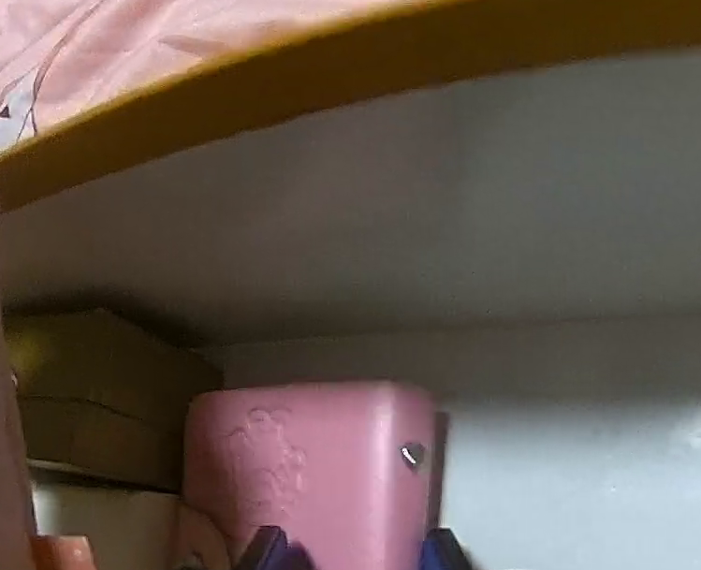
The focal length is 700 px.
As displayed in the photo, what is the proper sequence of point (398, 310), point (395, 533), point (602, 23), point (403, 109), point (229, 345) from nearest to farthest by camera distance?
point (602, 23) → point (403, 109) → point (395, 533) → point (398, 310) → point (229, 345)

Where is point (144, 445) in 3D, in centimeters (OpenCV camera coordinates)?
(-5.9, 4.5, 19.2)

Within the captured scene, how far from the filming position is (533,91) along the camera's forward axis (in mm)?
95

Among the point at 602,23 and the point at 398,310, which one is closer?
the point at 602,23

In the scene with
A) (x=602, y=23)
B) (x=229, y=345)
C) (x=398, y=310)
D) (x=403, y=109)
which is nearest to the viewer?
(x=602, y=23)

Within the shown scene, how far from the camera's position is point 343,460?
0.526ft

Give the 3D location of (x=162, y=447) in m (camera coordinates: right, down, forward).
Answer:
(-0.056, 0.047, 0.197)

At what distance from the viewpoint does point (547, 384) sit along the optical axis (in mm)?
170

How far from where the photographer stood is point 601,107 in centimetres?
9.5

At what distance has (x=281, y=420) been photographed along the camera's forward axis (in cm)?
17.5

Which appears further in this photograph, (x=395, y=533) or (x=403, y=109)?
(x=395, y=533)

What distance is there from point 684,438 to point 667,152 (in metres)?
0.08

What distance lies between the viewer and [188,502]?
0.637 ft

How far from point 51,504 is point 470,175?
0.17 m

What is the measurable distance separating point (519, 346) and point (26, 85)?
29.7cm

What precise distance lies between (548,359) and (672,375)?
0.106 feet

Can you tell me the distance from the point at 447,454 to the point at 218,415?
6.4 centimetres

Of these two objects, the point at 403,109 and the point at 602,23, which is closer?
the point at 602,23

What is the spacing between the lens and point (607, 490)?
15.3 cm

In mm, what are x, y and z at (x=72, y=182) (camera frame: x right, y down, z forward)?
(-56, -22, 133)

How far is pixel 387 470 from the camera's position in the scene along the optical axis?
0.15 m

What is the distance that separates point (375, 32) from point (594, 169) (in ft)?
0.14

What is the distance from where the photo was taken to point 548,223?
129mm
